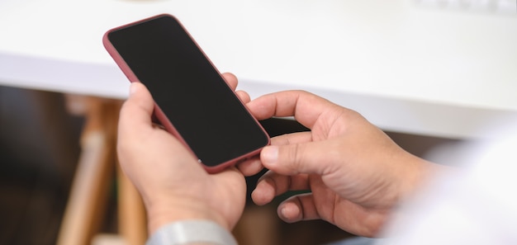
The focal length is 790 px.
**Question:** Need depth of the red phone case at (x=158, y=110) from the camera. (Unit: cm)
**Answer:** Maybe 60.4 centimeters.

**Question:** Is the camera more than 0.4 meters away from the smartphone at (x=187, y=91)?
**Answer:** Yes

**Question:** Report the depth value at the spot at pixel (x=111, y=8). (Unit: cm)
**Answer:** 74.5 centimeters or so.

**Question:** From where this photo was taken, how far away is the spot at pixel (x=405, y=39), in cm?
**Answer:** 75.2 centimeters from the camera.

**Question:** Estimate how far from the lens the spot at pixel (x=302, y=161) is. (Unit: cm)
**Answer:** Approximately 59.6 centimeters.

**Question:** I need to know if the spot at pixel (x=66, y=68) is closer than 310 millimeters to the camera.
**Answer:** No

